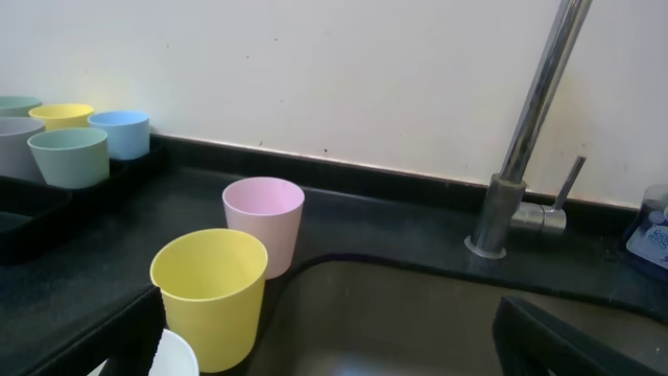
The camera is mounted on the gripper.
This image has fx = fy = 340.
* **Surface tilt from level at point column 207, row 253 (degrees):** 76
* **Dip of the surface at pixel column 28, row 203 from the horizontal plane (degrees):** 82
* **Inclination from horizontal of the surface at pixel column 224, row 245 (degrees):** 72
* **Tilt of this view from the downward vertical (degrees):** 64
